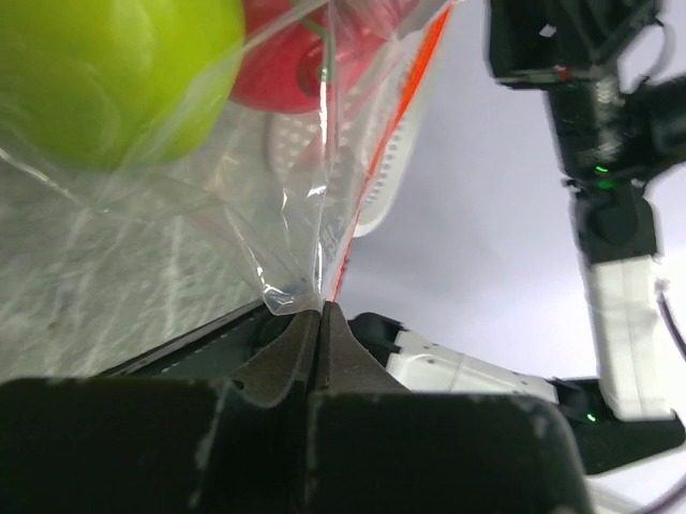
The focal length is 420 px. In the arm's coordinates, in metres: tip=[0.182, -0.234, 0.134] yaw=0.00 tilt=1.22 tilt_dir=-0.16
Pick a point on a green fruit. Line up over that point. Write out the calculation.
Green fruit: pixel (103, 91)
Going straight down, the gripper lands at: (45, 207)
Offset right in the picture ≈ 0.014 m
Offset up in the picture ≈ 0.062 m
Picture right, in the arm's axes = (cos(yaw), sin(yaw)) = (cos(0.00), sin(0.00)) = (1.000, 0.000)
Picture up, in the arm's axes = (-sin(yaw), cos(yaw)) = (0.000, 1.000)
Move = offset right × picture right + offset up × picture up = 0.014 × (1.000, 0.000) + 0.062 × (0.000, 1.000) = (0.014, 0.062) m
New position = tip + move = (0.182, -0.234) + (0.014, 0.062) = (0.196, -0.172) m
Length of the move = √(0.014² + 0.062²) = 0.064 m
Lined up before moving (within 0.02 m)? 0.064 ≥ 0.02, so no
